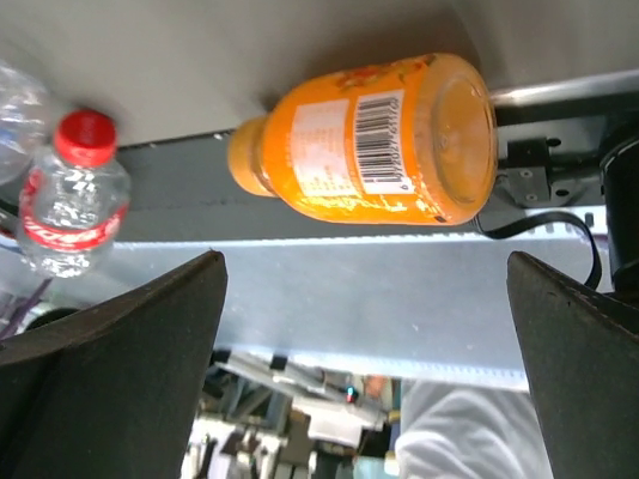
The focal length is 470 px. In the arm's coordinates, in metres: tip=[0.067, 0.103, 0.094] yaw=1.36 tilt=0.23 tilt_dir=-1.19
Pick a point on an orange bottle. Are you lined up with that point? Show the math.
Orange bottle: at (390, 143)
Spot straight below the gripper: (381, 193)
Gap right in the image ≈ 0.002 m
Gap up in the image ≈ 0.017 m
Image right, in the arm's axes = (cos(yaw), sin(yaw)) = (cos(1.36), sin(1.36)) = (0.209, 0.978)
Image up, in the arm's axes = (-sin(yaw), cos(yaw)) = (-0.978, 0.209)
Move = gap right × image right + gap up × image up = 0.002 × (0.209, 0.978) + 0.017 × (-0.978, 0.209) = (-0.016, 0.006) m
Target = tip + move = (0.067, 0.103) + (-0.016, 0.006) = (0.051, 0.109) m
Length of the move = √((-0.016)² + 0.006²) = 0.017 m
Lined up (within 0.02 m)? 0.017 < 0.02, so yes
